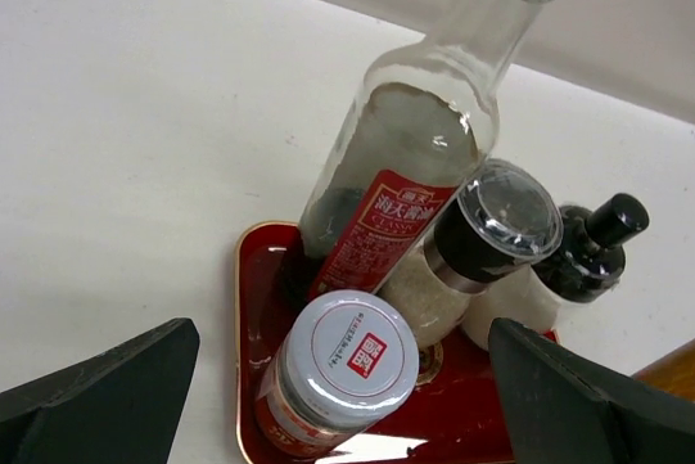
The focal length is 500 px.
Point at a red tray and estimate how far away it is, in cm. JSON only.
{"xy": [447, 428], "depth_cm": 32.9}
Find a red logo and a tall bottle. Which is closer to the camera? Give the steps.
Red logo: pixel (370, 350), depth ≈ 22.8 cm
Tall bottle: pixel (419, 129), depth ≈ 19.6 cm
Compare the depths: 19.6 < 22.8
Closer: tall bottle
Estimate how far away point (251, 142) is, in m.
0.393
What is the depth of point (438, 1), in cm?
56.8
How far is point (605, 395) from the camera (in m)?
0.086
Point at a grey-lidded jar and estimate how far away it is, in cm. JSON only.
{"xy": [501, 225], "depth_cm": 24.4}
